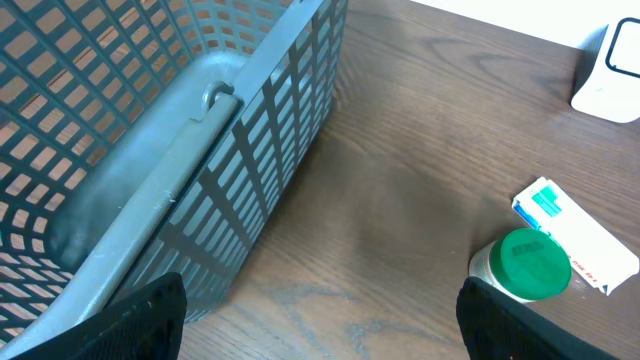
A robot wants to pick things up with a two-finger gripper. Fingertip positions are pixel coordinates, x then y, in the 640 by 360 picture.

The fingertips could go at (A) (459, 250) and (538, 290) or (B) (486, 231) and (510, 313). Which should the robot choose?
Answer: B

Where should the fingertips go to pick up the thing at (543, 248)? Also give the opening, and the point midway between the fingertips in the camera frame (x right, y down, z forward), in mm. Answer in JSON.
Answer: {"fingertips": [[495, 229], [542, 310]], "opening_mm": 87, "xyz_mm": [201, 90, 331]}

